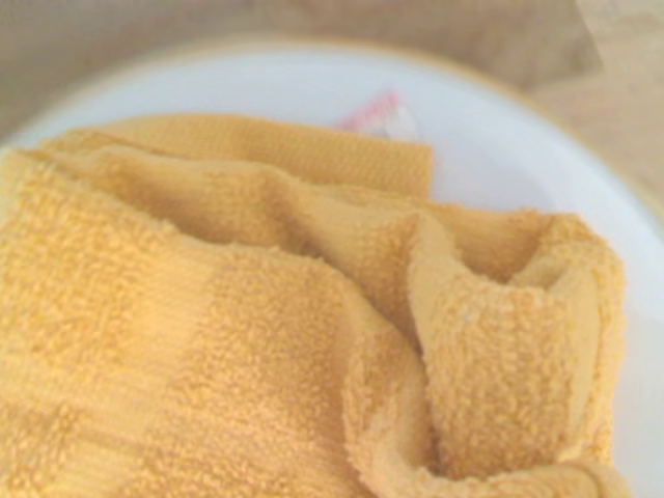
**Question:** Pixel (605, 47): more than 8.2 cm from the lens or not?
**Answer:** Yes.

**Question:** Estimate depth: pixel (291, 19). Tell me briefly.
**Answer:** About 21.1 cm from the camera.

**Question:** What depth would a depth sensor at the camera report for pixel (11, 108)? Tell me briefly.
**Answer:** Estimated at 20.7 cm.

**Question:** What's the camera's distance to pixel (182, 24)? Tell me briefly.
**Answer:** The depth is 21.2 cm.

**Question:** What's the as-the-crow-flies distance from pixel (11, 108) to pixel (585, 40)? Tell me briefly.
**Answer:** It comes to 18.9 cm.

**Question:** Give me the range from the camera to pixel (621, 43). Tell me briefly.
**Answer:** 20.4 cm, roughly.

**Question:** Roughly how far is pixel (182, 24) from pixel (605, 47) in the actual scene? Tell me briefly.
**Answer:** Approximately 14.0 cm.

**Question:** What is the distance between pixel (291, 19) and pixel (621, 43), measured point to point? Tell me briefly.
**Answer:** About 10.9 cm, straight-line.

